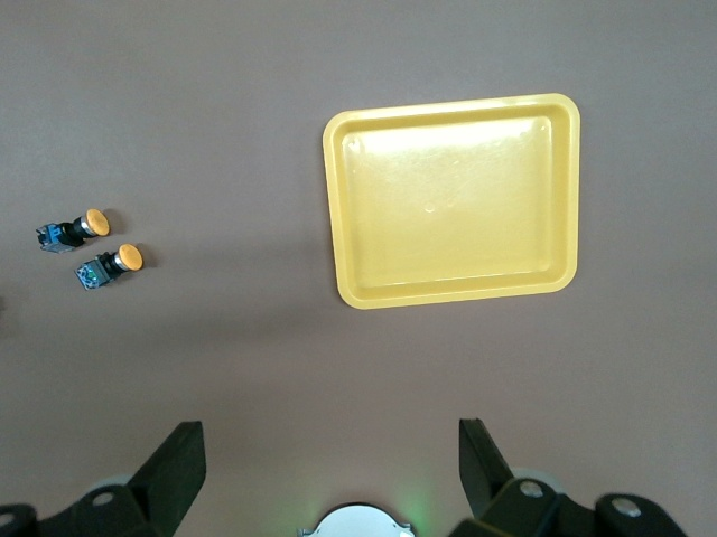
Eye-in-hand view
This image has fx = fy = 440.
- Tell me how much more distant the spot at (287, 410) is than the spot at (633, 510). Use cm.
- 57.5cm
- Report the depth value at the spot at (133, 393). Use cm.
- 65.9cm
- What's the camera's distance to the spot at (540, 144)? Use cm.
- 58.3cm
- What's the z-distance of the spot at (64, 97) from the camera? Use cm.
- 56.3cm
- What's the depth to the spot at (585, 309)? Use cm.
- 63.6cm
